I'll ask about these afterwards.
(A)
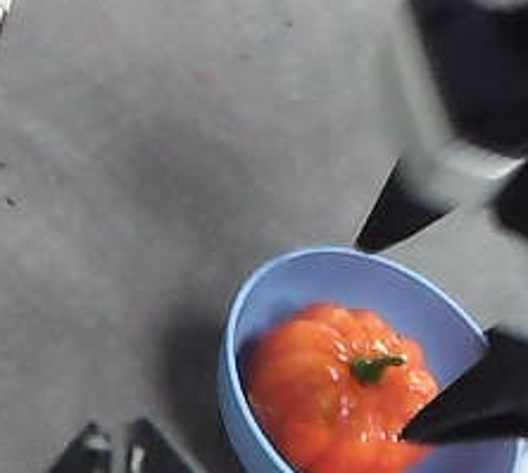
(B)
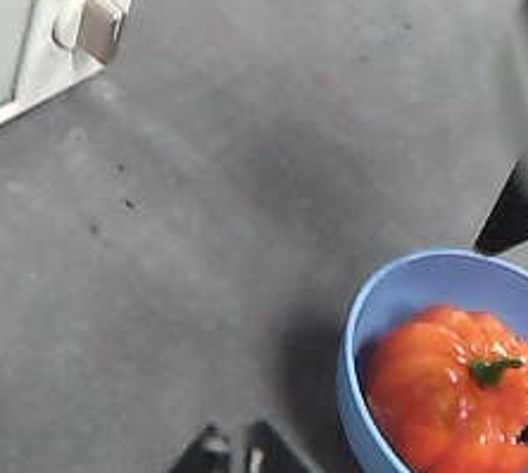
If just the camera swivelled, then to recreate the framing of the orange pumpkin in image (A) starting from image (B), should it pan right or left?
Right
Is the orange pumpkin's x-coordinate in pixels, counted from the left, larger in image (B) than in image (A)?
Yes
